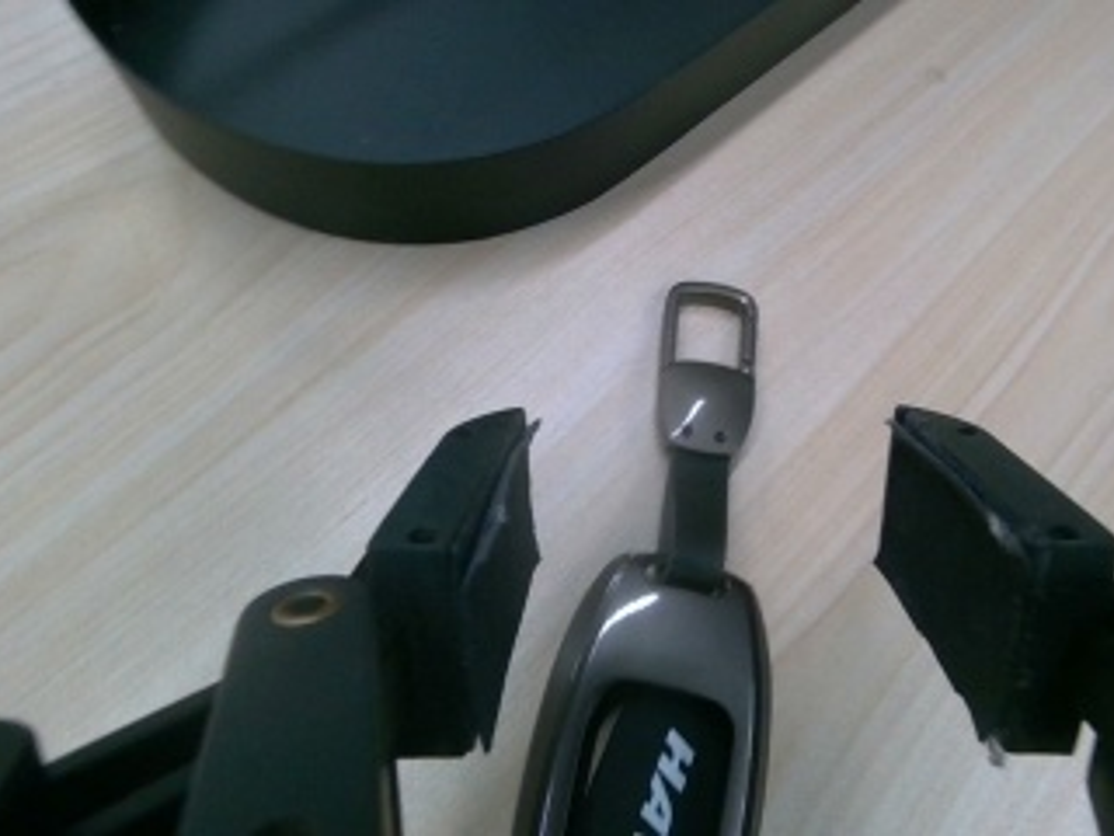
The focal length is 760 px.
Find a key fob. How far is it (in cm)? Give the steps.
Position in the image: (645, 768)
Opposite edges: (546, 691), (769, 707)
Size in pixels = sqrt((769 - 546)^2 + (707 - 691)^2) = 224 px
Physical size: about 3.9 cm
Distance from the camera = focal length * physical size / size in pixels = 760 * 3.9 / 224 = 13.2 cm
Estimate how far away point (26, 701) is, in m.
0.134
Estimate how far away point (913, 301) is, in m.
0.183
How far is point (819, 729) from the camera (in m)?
0.148
